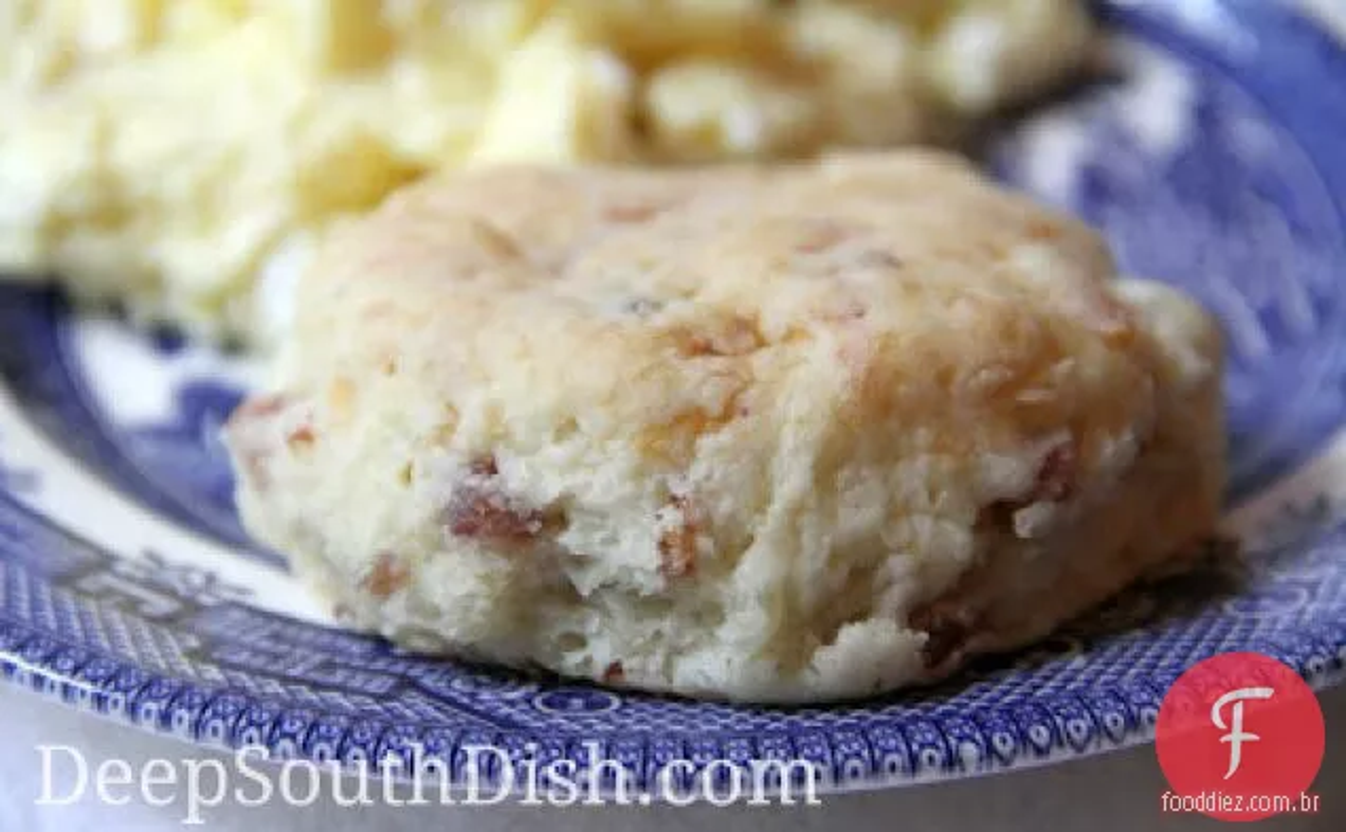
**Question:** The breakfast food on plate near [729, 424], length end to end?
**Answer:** 0.070 m

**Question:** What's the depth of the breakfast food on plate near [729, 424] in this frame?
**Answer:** 0.161 m

